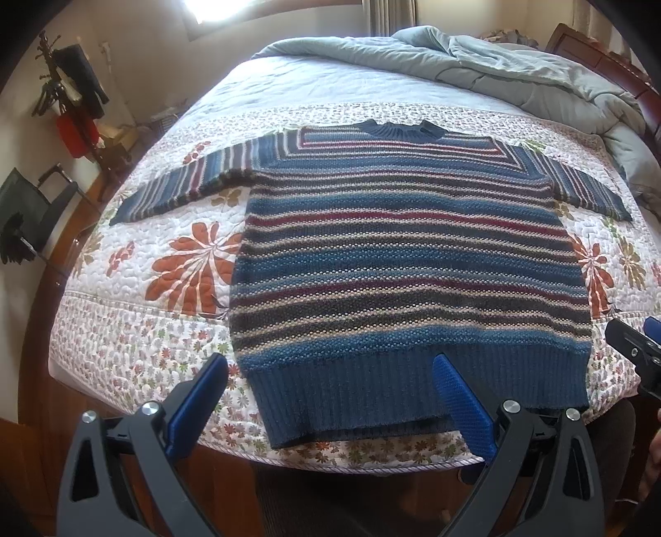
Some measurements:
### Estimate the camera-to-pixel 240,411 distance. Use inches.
Close to 9.1 inches.

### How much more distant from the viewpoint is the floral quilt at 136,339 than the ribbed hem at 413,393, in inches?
About 2.3 inches.

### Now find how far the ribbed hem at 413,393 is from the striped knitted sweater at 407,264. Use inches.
About 5.6 inches apart.

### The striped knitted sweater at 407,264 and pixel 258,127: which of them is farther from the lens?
Looks like pixel 258,127.

